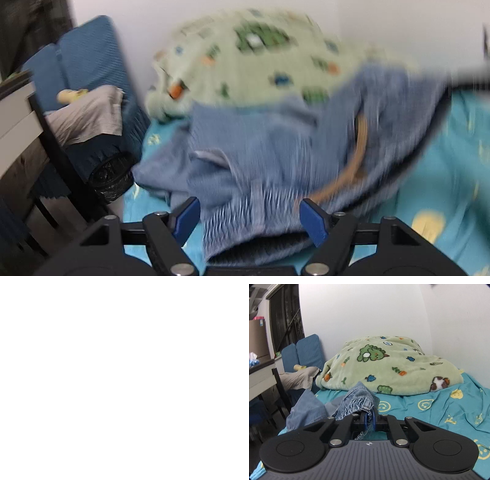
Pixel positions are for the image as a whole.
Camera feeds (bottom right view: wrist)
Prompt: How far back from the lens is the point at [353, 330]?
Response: 110.2 cm

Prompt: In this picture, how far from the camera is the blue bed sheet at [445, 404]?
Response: 34.4 cm

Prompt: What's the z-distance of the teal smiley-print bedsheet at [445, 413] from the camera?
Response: 30.5 cm

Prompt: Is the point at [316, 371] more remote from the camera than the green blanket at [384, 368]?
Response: yes

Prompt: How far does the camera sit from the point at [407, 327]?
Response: 102.8 cm

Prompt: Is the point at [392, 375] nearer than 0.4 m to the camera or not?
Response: no

